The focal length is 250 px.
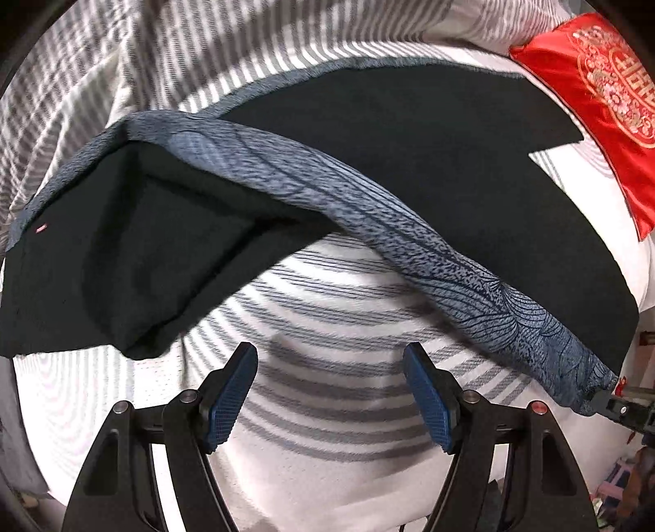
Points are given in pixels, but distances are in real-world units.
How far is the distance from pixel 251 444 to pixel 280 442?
3.1 cm

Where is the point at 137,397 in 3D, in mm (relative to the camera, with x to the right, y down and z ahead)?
(-207, 128, 191)

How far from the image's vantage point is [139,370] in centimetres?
19.9

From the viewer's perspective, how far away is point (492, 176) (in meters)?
0.229

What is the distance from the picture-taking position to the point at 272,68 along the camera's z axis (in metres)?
0.243

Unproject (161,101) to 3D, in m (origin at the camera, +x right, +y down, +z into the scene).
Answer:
(-0.221, -0.232, 0.213)

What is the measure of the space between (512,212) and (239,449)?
1.242ft

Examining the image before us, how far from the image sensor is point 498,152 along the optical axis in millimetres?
239

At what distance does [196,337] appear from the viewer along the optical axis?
21.2 cm

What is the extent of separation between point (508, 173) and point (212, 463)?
47.1 cm

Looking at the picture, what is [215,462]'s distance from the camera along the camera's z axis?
0.632 ft

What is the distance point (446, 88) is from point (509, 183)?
6.93 inches

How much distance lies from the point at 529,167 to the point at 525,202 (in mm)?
71

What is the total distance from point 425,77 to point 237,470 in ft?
1.818

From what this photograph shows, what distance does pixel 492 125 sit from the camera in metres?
0.250

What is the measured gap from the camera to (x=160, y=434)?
59 millimetres

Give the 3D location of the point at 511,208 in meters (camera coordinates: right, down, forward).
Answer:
(0.201, -0.078, 0.219)

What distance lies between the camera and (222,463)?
19.3 cm
